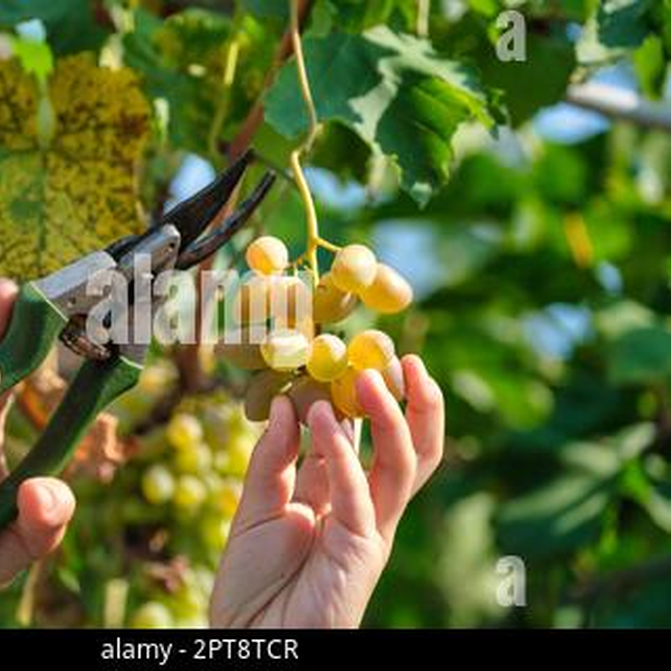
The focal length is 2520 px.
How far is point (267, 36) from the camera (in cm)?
119.0
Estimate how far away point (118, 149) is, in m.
1.13
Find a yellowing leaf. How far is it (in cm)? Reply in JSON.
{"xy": [59, 177], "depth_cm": 112.8}
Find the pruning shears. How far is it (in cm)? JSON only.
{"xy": [68, 323], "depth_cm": 100.4}
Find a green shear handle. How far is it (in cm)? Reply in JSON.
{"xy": [47, 449], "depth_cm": 102.9}
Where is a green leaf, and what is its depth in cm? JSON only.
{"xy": [386, 99], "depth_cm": 107.6}
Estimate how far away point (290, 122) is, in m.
1.05
